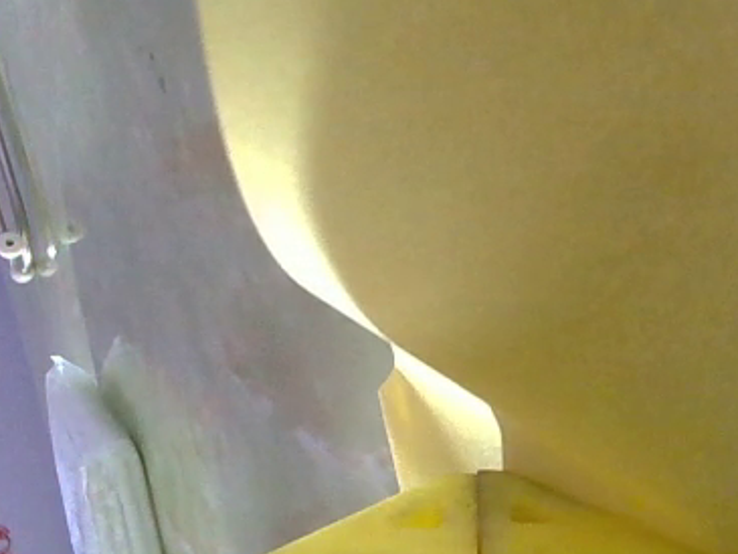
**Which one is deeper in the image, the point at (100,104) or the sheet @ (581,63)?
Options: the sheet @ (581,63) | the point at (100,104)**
the point at (100,104)

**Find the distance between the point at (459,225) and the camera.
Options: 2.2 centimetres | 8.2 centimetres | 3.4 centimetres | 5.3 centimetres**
8.2 centimetres

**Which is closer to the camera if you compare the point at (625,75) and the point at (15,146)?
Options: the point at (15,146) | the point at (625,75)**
the point at (625,75)

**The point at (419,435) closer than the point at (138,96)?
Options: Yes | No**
Yes

